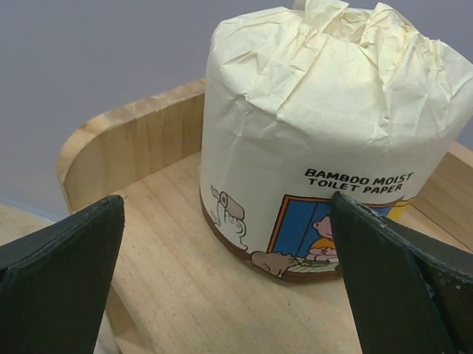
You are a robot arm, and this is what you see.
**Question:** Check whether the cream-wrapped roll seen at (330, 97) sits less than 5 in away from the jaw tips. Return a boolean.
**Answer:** true

